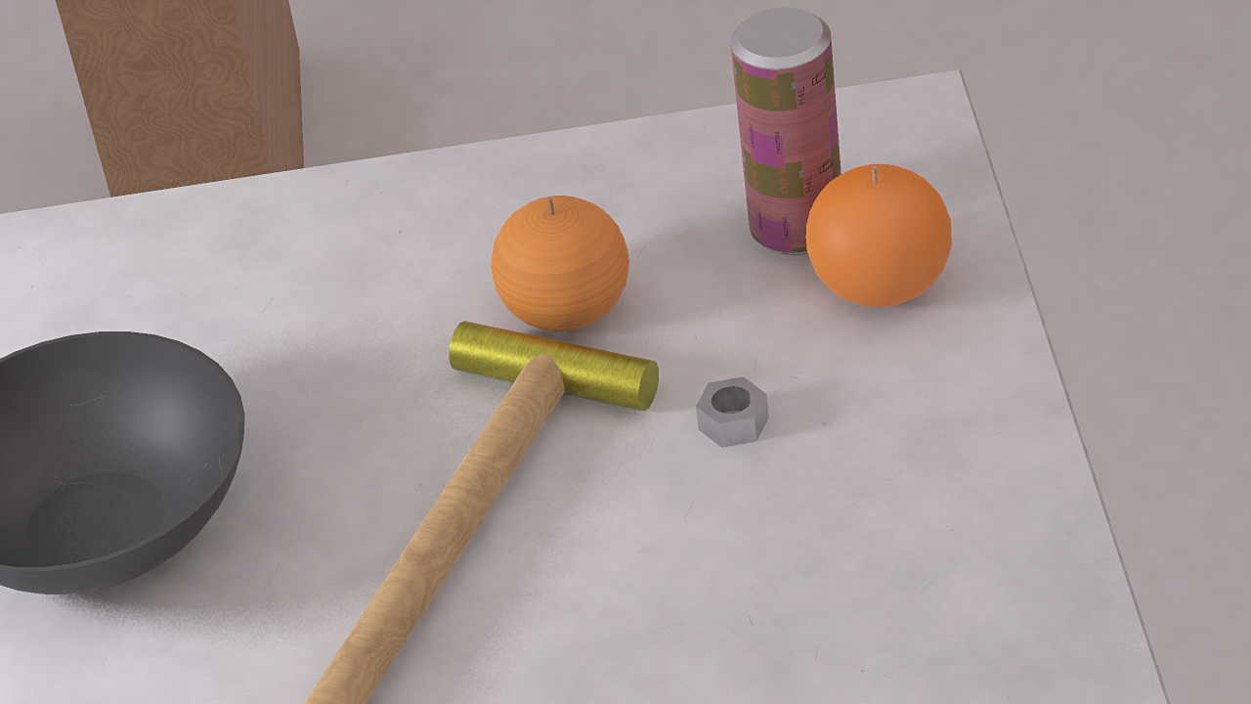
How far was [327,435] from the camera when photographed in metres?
1.565

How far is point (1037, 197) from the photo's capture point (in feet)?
10.067

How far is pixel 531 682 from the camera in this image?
1418mm

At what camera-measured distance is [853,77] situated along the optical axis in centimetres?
325.6

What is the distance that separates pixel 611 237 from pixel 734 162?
151mm

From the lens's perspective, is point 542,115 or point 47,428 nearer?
point 47,428

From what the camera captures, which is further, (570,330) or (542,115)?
(542,115)

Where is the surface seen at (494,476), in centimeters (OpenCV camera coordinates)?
(-6.6, 6.3, 149.9)

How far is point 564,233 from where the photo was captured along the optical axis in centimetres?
156.5

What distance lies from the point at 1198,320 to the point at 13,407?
1607 millimetres

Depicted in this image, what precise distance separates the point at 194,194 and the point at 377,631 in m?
0.409

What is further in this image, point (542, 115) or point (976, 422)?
point (542, 115)

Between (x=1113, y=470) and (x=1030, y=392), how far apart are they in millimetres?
1253

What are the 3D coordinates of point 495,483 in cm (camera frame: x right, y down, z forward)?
(-6.6, 6.6, 149.8)

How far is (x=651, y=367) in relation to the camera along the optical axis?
60.87 inches

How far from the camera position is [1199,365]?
9.359 ft

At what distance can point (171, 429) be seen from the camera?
61.23 inches
